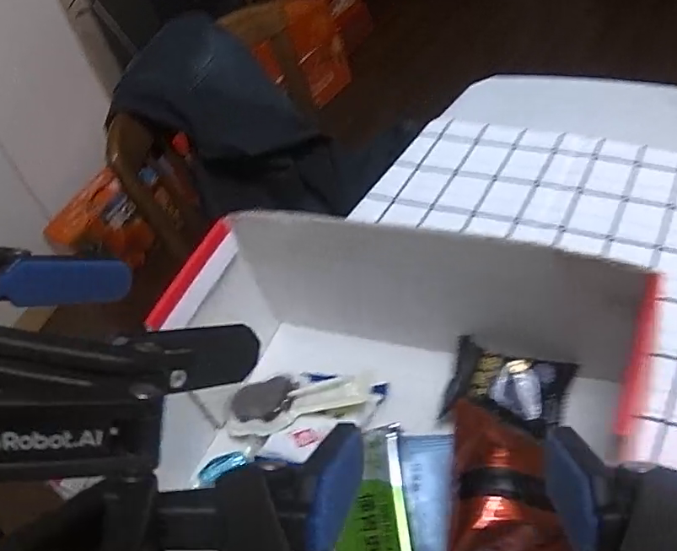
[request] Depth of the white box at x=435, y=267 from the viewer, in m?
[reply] about 0.37 meters
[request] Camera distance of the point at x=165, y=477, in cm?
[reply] about 39 centimeters
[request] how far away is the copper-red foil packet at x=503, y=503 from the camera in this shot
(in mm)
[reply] about 268 millimeters
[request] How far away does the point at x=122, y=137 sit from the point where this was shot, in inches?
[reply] about 32 inches
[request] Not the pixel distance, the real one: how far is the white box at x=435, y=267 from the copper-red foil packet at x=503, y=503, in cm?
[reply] about 15 centimeters
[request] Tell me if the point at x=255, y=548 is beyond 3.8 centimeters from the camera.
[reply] yes
